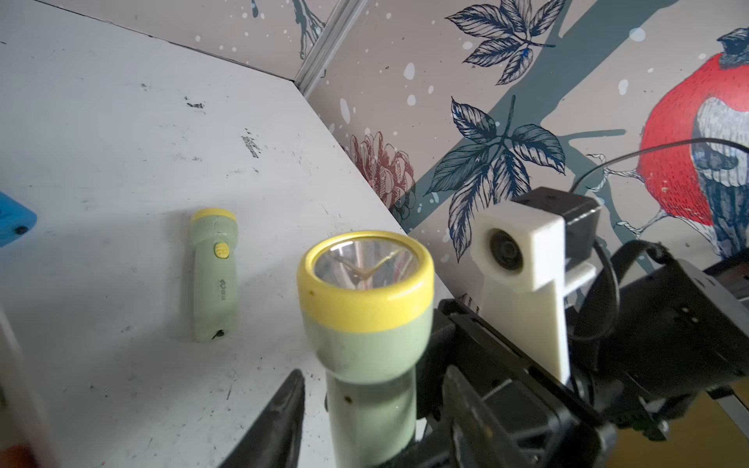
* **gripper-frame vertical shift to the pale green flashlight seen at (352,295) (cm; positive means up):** 4.3
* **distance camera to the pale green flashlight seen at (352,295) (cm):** 6.9
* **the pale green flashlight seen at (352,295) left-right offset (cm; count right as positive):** -0.6
